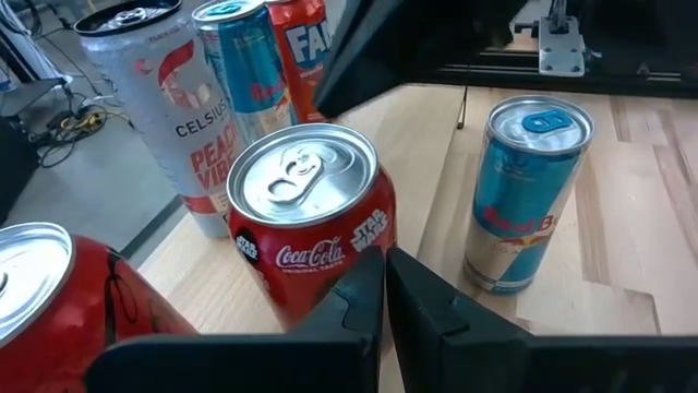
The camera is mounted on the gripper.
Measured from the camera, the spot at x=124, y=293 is 123 mm away.
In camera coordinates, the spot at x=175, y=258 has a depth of 267 mm.
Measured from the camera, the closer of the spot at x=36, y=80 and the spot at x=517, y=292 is the spot at x=517, y=292.
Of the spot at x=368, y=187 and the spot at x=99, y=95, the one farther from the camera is the spot at x=99, y=95.
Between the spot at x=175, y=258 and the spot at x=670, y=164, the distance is 448 mm.
